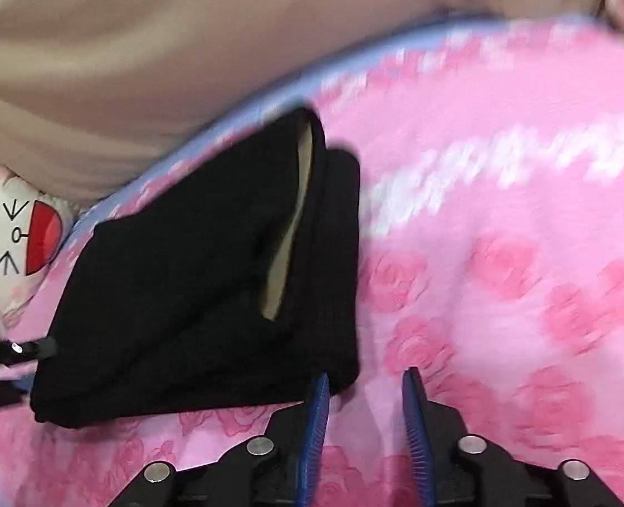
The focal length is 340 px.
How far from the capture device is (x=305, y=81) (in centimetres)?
50.1

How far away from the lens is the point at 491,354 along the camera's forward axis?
0.111 metres

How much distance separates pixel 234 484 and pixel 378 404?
0.243ft

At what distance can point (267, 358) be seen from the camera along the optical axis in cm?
14.2

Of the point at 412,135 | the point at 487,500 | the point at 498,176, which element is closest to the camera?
the point at 487,500

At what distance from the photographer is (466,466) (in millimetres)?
62

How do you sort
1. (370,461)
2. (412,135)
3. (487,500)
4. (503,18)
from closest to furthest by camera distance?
1. (487,500)
2. (370,461)
3. (412,135)
4. (503,18)

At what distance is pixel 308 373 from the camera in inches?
5.25

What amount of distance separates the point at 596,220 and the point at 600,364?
0.257 feet

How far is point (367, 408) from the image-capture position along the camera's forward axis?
0.401 feet

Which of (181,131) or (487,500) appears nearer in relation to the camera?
(487,500)

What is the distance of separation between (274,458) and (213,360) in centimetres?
8.5

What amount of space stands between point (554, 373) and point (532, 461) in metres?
0.033

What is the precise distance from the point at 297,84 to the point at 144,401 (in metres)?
0.493

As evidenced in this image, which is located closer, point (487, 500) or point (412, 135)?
point (487, 500)

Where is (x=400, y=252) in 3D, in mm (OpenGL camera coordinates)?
(44, 1, -170)

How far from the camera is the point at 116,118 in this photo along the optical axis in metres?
0.527

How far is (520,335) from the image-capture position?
0.362ft

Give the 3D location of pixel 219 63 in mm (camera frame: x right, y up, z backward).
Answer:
(-148, 287, -452)

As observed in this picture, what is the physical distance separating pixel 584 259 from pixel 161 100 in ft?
1.963

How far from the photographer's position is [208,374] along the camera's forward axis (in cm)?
15.1

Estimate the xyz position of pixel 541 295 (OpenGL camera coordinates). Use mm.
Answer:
(92, -15, -116)

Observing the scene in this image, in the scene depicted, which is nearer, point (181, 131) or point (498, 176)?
point (498, 176)
